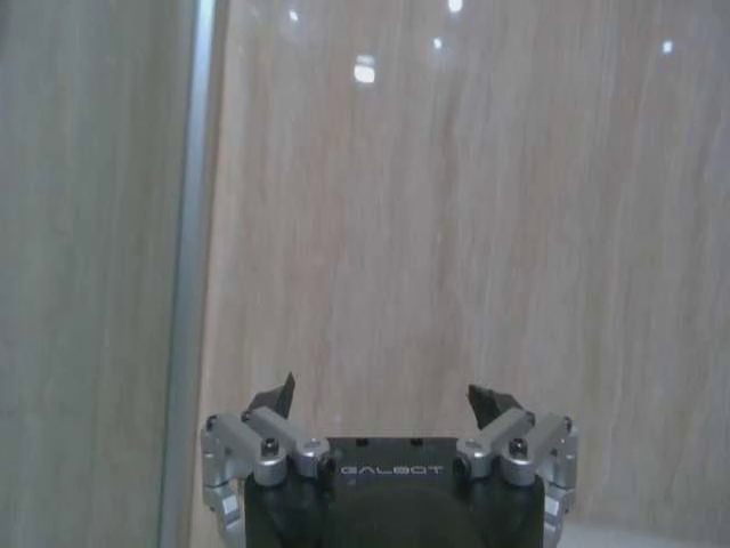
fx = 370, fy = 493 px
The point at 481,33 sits forty-one centimetres from the camera.
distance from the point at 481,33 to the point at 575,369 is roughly twenty-nine centimetres
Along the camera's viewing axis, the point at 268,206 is forty centimetres out.
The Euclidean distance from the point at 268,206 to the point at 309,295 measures eight centimetres.
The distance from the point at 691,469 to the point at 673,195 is twenty-two centimetres.
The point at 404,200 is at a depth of forty centimetres.
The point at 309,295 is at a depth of forty centimetres.
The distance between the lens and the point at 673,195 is forty centimetres.
